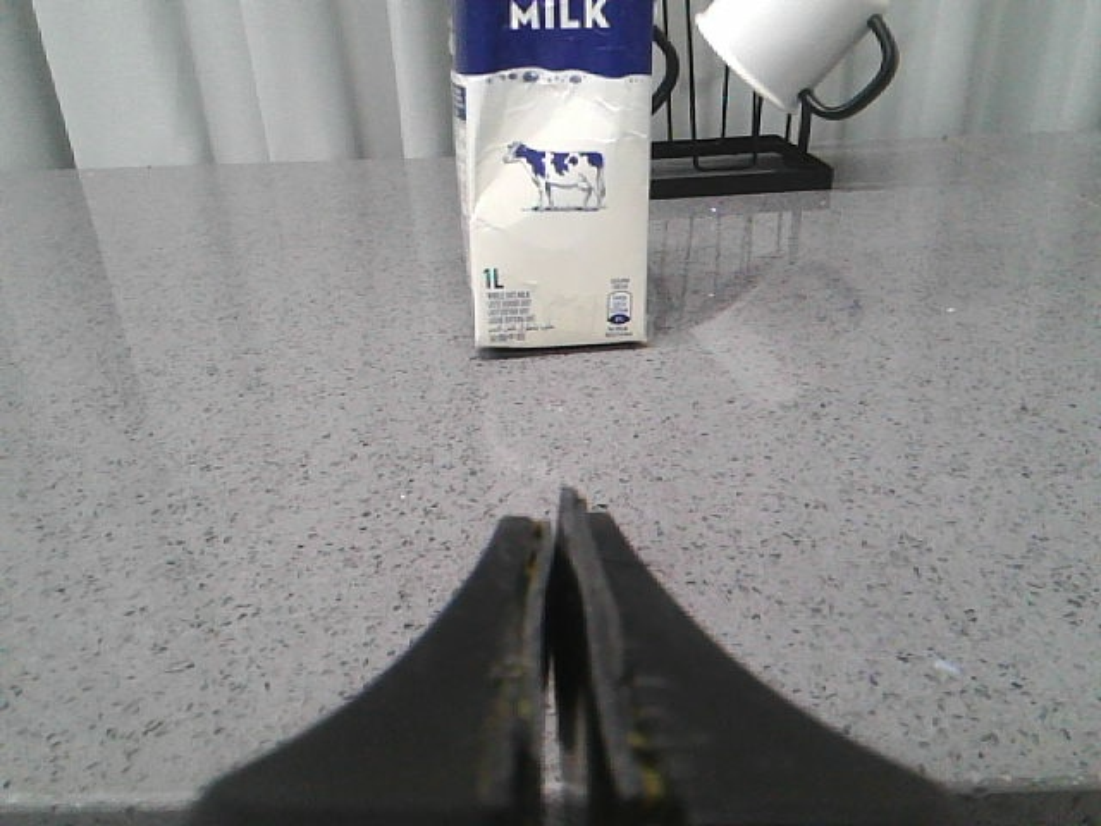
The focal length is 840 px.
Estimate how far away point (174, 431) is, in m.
0.314
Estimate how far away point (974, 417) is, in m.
0.298
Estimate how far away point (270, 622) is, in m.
0.220
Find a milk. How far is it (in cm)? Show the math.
Position in the image: (553, 73)
Endpoints: (458, 173), (649, 173)
Size in pixels = 649 - 458 = 191 px
True size: about 7.4 cm
Depth = focal length * true size / size in pixels = 840 * 7.4 / 191 = 32.5 cm
